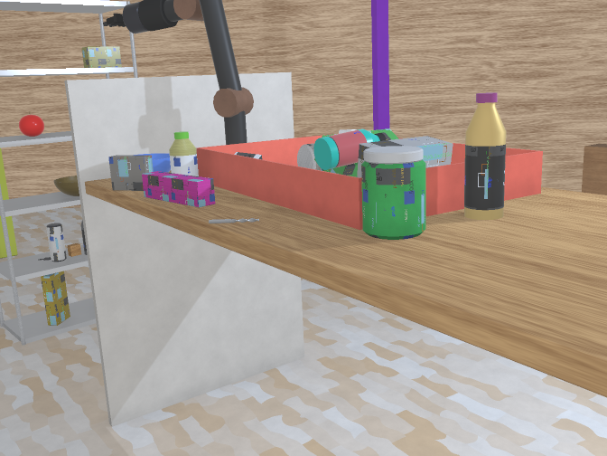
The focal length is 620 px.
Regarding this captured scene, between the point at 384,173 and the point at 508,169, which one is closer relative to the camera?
the point at 384,173

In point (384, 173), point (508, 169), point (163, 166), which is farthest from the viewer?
point (163, 166)

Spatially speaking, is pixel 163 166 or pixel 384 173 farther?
pixel 163 166

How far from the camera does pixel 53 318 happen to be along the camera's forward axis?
89.27 inches

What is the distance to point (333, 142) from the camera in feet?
3.627

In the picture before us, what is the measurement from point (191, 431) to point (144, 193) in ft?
2.228

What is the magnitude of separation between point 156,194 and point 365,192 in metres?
0.510

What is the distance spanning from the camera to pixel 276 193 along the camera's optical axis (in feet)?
3.593

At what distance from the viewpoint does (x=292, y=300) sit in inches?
74.65

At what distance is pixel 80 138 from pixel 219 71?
0.358m

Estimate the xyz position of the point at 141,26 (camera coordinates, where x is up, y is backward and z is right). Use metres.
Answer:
(0.496, -1.543, -0.400)

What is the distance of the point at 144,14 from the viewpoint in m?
1.516

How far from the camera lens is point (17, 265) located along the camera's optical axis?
2.249m

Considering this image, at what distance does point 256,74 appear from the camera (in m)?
1.695

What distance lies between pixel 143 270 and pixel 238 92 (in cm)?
51.4

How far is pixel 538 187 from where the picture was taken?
43.06 inches

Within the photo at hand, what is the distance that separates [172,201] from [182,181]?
5.4 centimetres

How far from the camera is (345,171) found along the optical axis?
45.71 inches

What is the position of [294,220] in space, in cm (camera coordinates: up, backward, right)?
(1.2, -97.8, -1.5)

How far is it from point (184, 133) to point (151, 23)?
392mm

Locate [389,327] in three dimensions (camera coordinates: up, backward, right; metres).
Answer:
(-0.344, -2.164, 0.301)

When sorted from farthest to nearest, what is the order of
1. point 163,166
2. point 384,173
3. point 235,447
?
1. point 235,447
2. point 163,166
3. point 384,173
